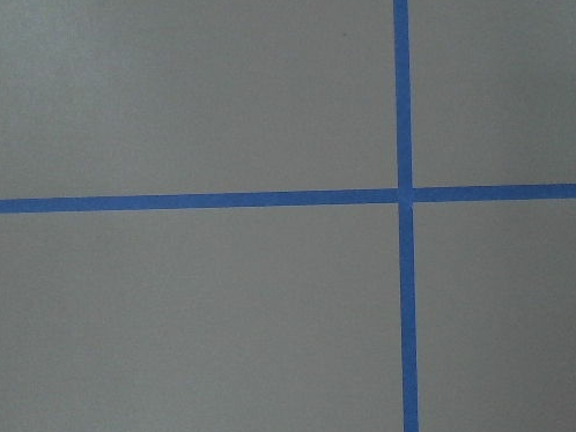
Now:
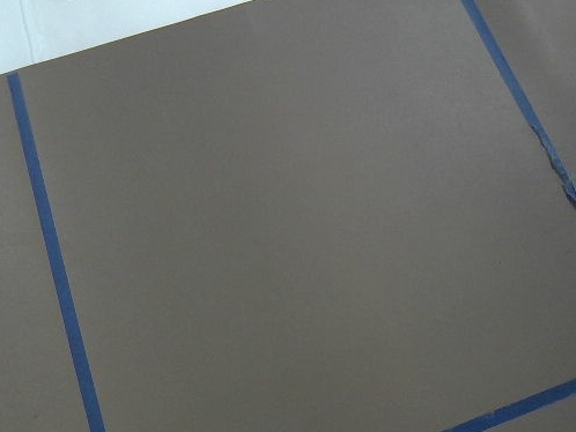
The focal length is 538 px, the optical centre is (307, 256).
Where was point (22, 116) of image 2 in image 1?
out of view
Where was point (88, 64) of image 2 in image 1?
out of view
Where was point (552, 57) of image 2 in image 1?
out of view
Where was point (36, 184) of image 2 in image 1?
out of view
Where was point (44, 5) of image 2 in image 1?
out of view
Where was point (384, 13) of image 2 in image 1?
out of view
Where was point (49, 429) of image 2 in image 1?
[350, 52]
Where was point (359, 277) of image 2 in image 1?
out of view
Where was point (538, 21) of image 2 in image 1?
out of view
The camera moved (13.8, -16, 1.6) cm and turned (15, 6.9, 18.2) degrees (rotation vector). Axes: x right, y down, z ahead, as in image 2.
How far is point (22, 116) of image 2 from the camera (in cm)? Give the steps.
In image 1: out of view, so can't triangulate
Depth ≈ 44.9 cm
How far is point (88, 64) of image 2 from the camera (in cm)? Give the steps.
In image 1: out of view, so can't triangulate
Depth ≈ 46.2 cm
